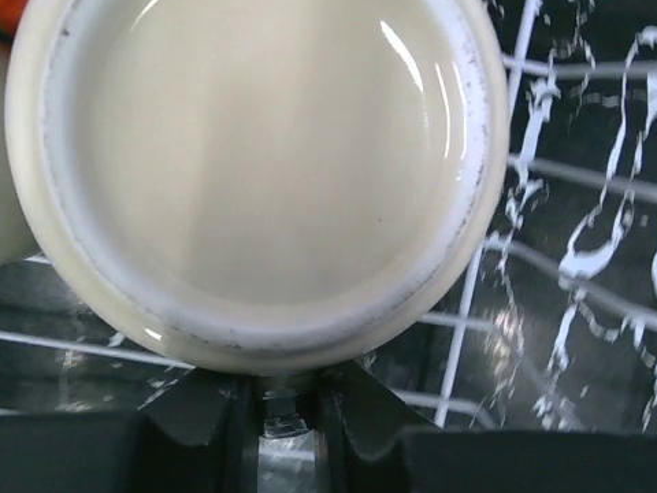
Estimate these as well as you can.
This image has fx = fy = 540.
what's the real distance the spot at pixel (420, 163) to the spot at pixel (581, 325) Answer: roughly 0.170 metres
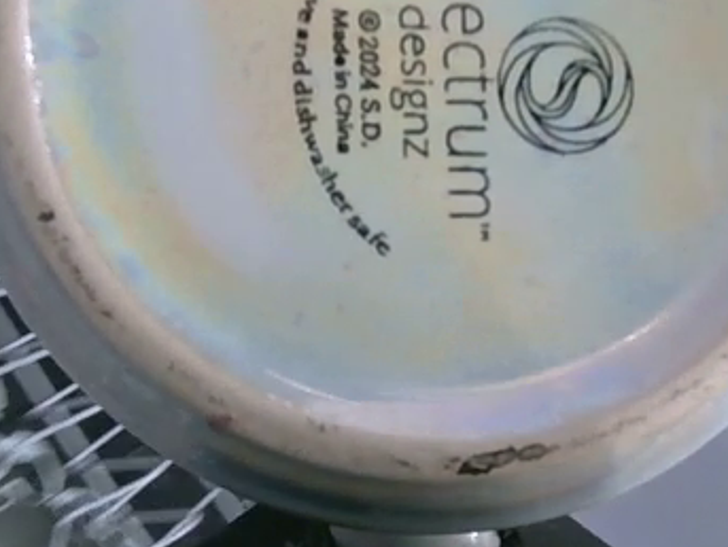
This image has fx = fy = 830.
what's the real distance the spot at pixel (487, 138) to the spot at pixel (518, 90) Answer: roughly 0.005 metres
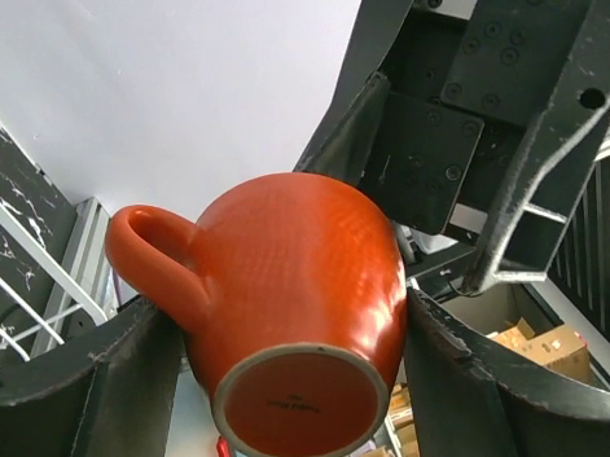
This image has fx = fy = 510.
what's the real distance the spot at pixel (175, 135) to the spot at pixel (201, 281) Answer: roughly 0.663 metres
